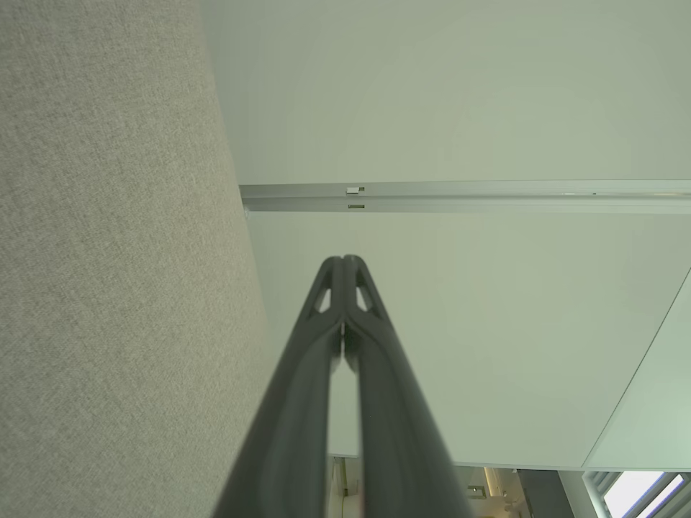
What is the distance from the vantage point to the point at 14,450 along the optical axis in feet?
0.465

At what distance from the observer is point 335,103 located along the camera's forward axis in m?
0.596

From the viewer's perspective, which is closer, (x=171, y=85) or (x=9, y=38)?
(x=9, y=38)

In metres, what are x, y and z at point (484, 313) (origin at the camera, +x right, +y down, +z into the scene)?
(0.321, 0.128, 0.838)

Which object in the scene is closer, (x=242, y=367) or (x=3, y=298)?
(x=3, y=298)

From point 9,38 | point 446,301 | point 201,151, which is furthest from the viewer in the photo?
point 446,301

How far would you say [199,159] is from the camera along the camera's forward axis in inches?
11.88

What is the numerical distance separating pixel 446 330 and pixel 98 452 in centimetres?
79.7

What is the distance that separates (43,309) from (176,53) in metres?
0.213

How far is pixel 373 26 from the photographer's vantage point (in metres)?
0.521

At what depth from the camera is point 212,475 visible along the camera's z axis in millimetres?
320

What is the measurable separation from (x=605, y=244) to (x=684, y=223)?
13.1cm

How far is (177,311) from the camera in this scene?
265mm

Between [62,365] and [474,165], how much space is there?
63.0cm

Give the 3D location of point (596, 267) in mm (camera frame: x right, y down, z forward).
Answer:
(508, 17, 727)

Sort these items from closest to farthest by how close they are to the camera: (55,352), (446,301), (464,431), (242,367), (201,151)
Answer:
(55,352)
(201,151)
(242,367)
(446,301)
(464,431)

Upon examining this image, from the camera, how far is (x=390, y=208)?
2.321 feet

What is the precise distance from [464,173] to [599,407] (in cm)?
81.7

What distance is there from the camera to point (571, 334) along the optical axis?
84.8cm

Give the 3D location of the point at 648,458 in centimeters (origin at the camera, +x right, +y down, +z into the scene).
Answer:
(91.5, 60.3, 106.4)

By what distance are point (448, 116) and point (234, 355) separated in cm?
49.3

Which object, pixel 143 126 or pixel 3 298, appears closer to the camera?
pixel 3 298

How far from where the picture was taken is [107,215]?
0.192 m
